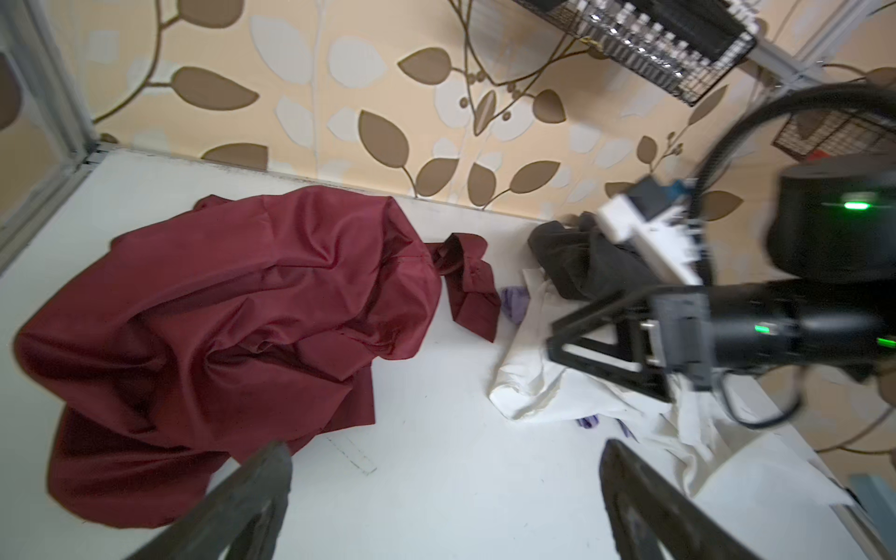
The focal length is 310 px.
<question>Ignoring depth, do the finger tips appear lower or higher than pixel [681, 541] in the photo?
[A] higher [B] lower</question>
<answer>A</answer>
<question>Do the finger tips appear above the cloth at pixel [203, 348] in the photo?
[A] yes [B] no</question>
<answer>B</answer>
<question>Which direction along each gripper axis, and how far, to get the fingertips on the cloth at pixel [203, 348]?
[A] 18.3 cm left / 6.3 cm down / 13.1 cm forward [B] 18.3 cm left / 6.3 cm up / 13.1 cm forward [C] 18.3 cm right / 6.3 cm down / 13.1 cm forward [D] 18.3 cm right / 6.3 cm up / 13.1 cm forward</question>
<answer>A</answer>
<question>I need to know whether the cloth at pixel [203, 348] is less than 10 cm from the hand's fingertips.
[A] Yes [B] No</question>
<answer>B</answer>
